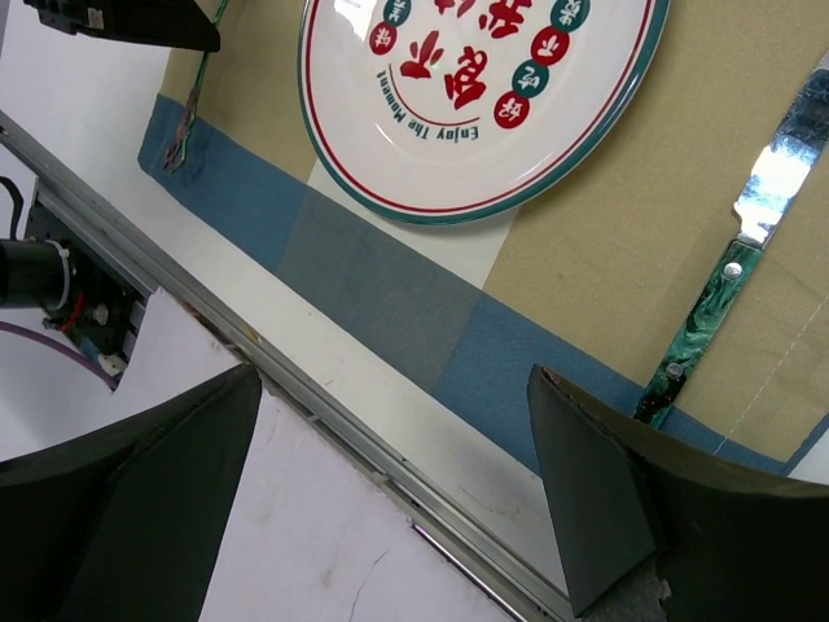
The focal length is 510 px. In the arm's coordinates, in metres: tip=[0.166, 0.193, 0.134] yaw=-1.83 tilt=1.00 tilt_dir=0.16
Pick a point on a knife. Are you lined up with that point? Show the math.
Knife: pixel (784, 165)
Spot straight below the gripper: (531, 352)
Offset right in the image ≈ 0.102 m
Offset up in the image ≈ 0.077 m
Image right, in the arm's axes = (cos(yaw), sin(yaw)) = (cos(-1.83), sin(-1.83)) = (-0.256, -0.967)
Image up, in the arm's axes = (-sin(yaw), cos(yaw)) = (0.967, -0.256)
Move = offset right * image right + offset up * image up = 0.102 * (-0.256, -0.967) + 0.077 * (0.967, -0.256) = (0.048, -0.118) m
New position = tip + move = (0.166, 0.193) + (0.048, -0.118) = (0.214, 0.075) m
Length of the move = sqrt(0.048^2 + (-0.118)^2) = 0.127 m
Lined up (within 0.02 m)? 0.127 >= 0.02, so no
